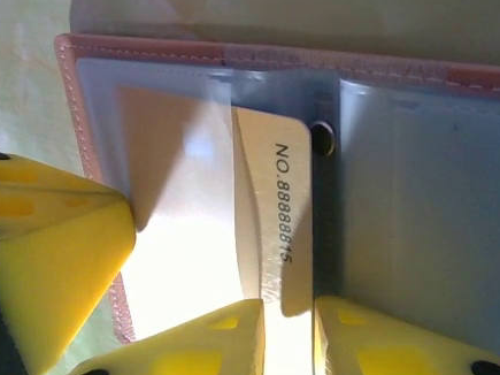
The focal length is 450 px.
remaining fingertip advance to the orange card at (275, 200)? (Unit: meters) 0.007m.
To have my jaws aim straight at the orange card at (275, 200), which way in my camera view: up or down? Up.
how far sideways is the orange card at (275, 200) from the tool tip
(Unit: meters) Left by 0.003m.
